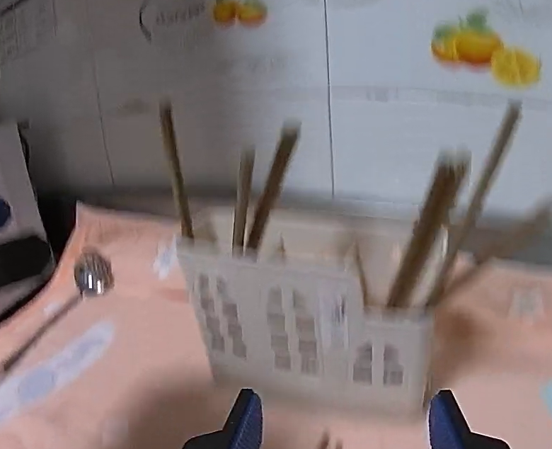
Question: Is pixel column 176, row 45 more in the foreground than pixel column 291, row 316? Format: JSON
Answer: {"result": false}

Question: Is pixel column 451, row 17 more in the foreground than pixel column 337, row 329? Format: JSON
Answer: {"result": false}

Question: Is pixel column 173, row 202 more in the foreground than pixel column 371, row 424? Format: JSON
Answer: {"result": false}

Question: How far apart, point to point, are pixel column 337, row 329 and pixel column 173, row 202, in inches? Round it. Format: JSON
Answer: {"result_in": 12}

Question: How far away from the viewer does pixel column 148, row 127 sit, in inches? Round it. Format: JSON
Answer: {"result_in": 21}

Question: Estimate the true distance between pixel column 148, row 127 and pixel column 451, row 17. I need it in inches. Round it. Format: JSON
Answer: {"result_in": 15}

